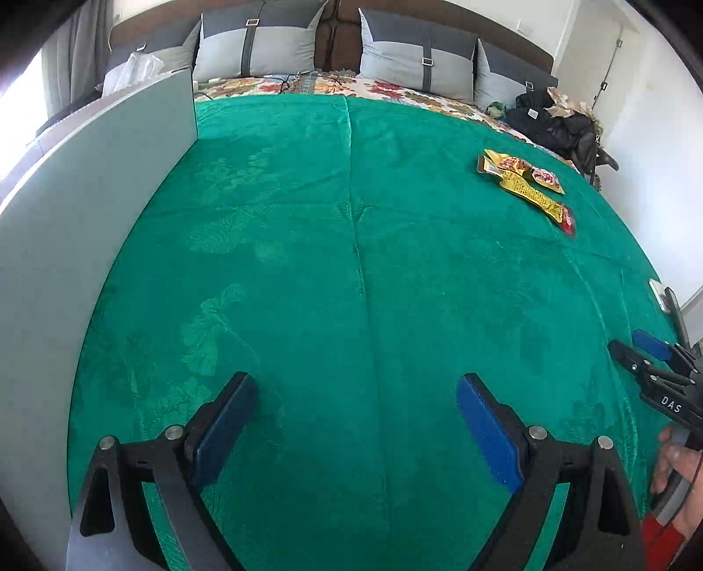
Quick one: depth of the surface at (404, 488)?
100 mm
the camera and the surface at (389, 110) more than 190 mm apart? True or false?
true
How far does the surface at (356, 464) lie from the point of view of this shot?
105 mm
